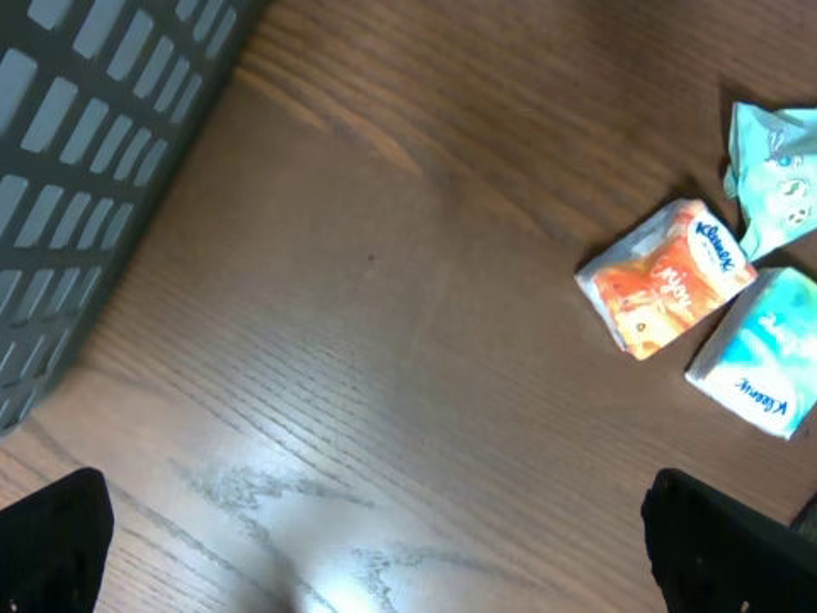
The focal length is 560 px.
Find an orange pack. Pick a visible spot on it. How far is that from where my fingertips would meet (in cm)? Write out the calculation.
Where the fingertips would meet: pixel (365, 503), depth ≈ 9.5 cm
Orange pack: pixel (671, 271), depth ≈ 27.4 cm
Ahead = object depth - fingertip depth = 27.4 - 9.5 = 17.9 cm
Right of the fingertips ≈ 15.0 cm
Down from the fingertips ≈ -5.2 cm
Distance = sqrt(ahead^2 + right^2 + down^2) = sqrt(17.9^2 + 15.0^2 + (-5.2)^2) = 23.9 cm
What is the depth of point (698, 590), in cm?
8.2
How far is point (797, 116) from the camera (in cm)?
28.5
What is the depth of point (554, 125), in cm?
30.9
